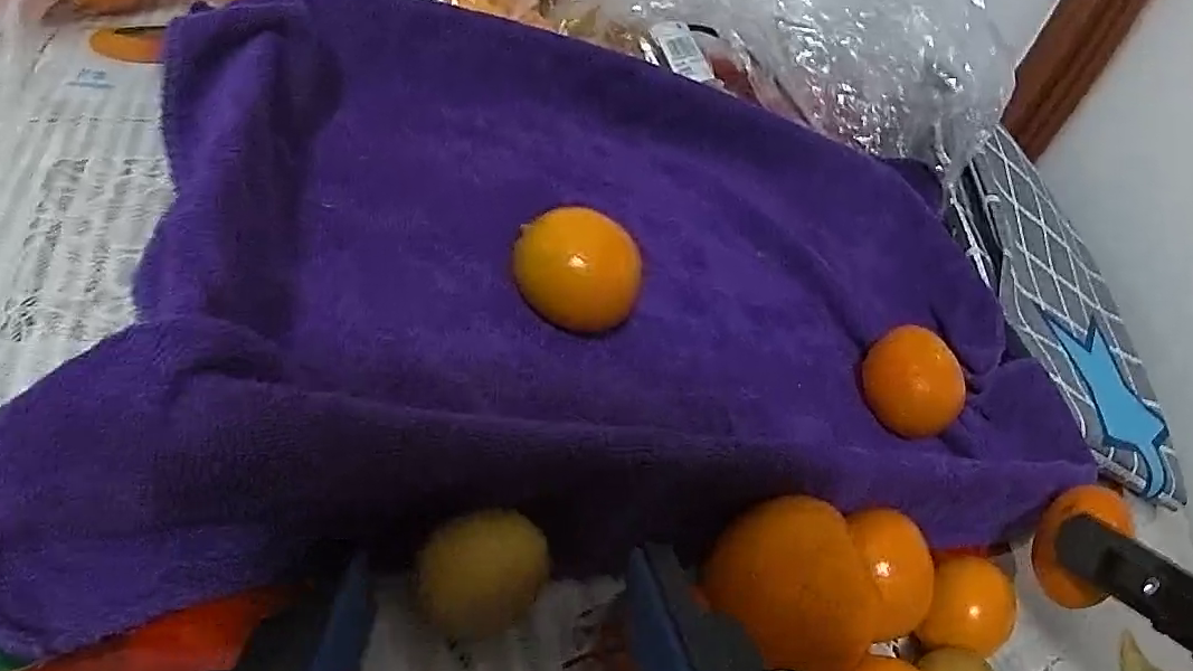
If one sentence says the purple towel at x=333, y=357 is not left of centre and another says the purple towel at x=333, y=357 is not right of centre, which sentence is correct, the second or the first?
the second
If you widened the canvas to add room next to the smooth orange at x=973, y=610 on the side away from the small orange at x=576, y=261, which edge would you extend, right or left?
right
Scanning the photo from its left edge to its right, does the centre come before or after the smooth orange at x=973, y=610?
before
